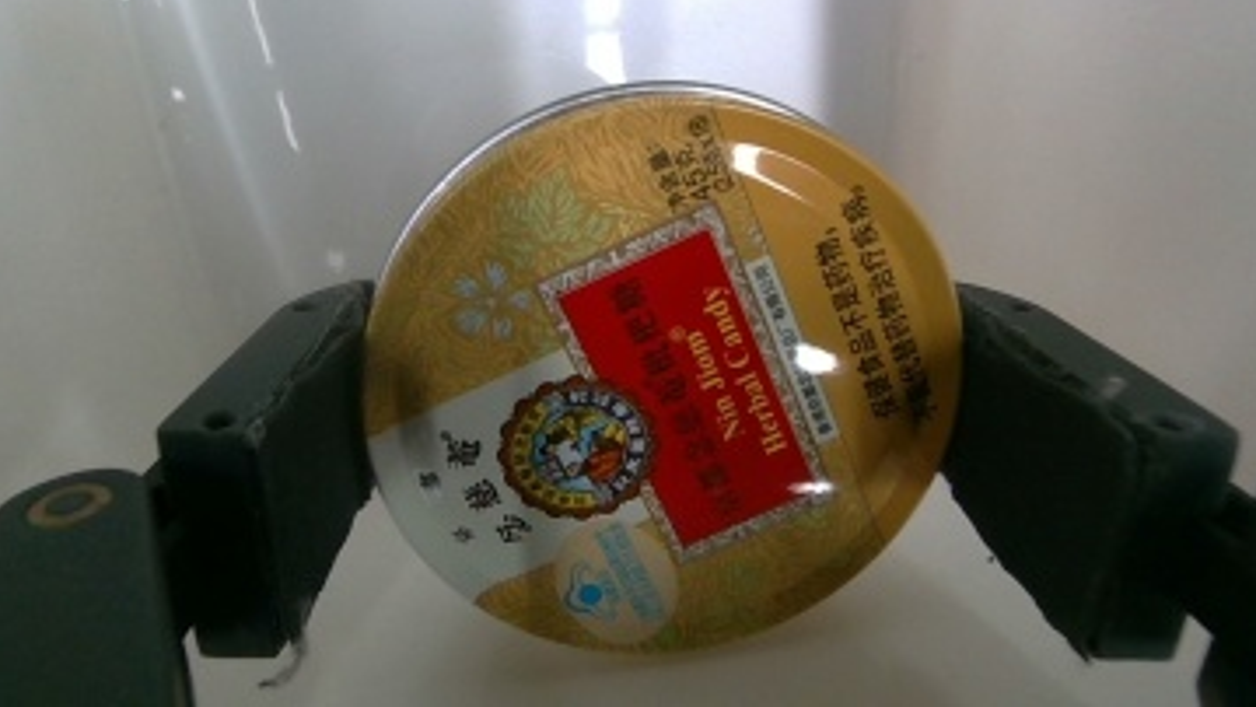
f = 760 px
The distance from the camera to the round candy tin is 72 mm.
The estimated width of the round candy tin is 59 mm.
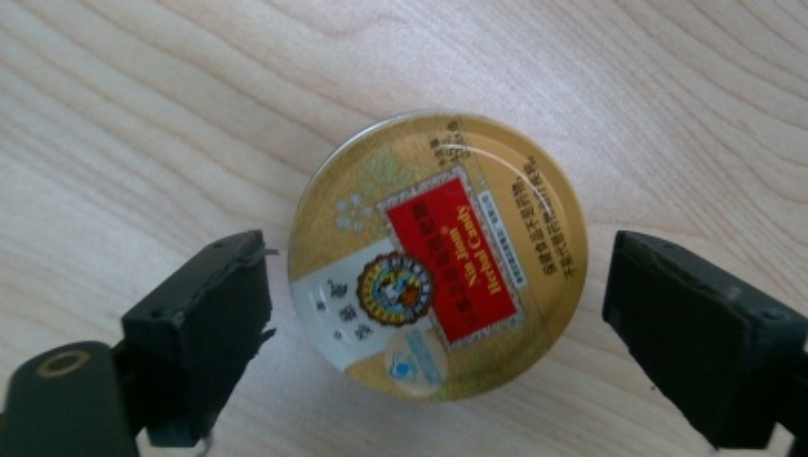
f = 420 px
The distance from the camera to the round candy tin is 95 mm.
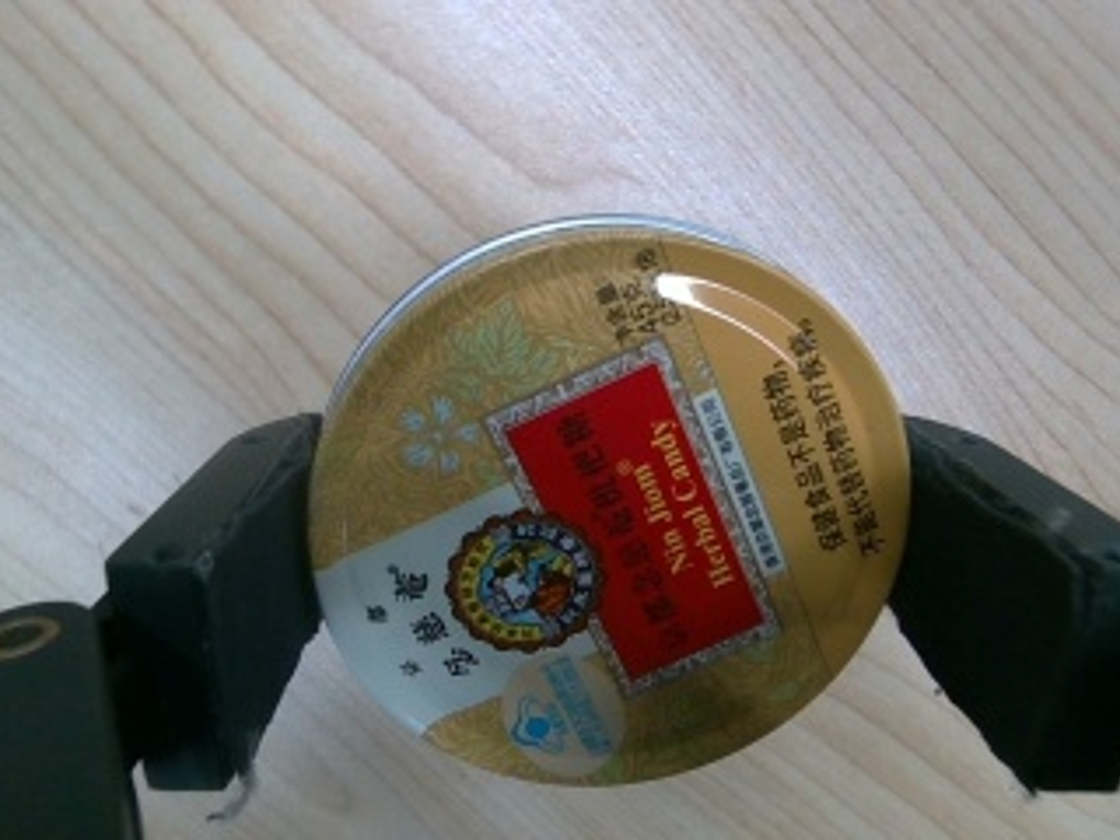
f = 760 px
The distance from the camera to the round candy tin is 73 mm.
